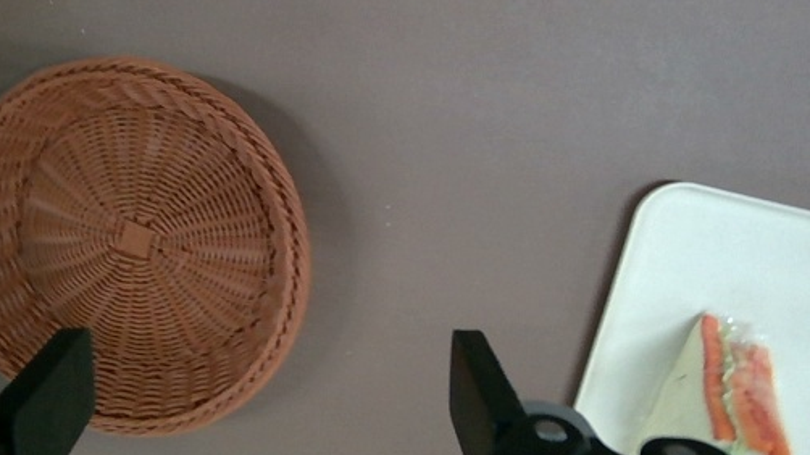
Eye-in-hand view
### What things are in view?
A wicker basket, a white tray, a sandwich and black gripper fingers.

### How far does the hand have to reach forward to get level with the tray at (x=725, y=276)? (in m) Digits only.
0.286

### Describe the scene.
An empty, round brown wicker basket sits on the left of a plain grey surface. On the right, a white tray with rounded corners holds a wedge-shaped sandwich with orange and green filling. Black gripper fingers reach in from the bottom edge.

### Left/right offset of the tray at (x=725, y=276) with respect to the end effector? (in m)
right by 0.313

